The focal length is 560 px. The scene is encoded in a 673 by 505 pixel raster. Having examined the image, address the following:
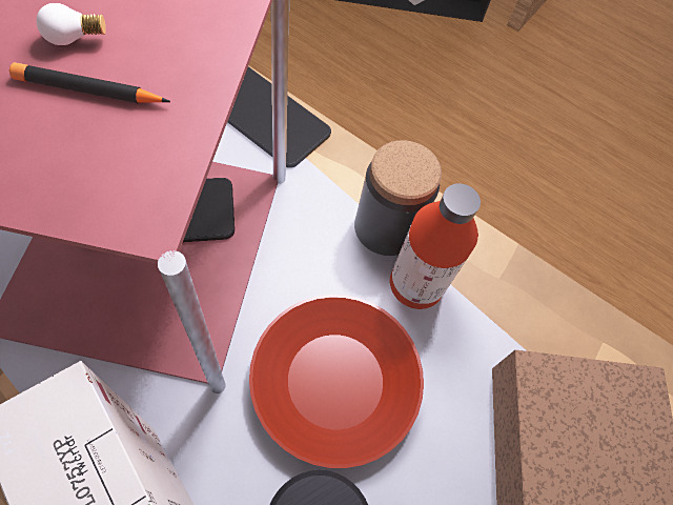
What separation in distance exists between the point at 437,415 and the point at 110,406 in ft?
1.012

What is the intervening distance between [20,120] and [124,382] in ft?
0.889

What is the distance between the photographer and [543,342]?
1.870 ft

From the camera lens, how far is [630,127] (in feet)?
6.103

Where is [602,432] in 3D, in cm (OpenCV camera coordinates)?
(22.2, 15.1, 47.0)

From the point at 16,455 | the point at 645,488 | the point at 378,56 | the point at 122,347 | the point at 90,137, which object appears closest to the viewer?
the point at 16,455

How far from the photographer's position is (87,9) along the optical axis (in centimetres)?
37.1

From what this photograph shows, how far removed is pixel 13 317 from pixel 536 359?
0.481 metres

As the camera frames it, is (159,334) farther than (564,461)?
Yes

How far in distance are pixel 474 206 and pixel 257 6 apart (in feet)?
0.715

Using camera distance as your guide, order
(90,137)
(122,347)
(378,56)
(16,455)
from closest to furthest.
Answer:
(16,455) < (90,137) < (122,347) < (378,56)

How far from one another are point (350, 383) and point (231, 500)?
14.4 cm

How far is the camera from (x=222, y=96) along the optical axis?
0.348m

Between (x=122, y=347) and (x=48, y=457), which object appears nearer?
(x=48, y=457)

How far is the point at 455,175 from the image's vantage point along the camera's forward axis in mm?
1703

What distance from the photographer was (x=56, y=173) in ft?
1.021

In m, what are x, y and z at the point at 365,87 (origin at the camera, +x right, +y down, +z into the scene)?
(0.094, -0.537, 1.833)

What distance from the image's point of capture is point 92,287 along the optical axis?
0.546 meters

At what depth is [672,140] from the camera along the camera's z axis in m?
1.852

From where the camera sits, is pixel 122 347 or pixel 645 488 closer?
pixel 645 488

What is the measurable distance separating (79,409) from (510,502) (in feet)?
1.143

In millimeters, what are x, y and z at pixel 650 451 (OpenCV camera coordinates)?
(260, 165, 466)

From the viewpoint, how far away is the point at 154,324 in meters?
0.535
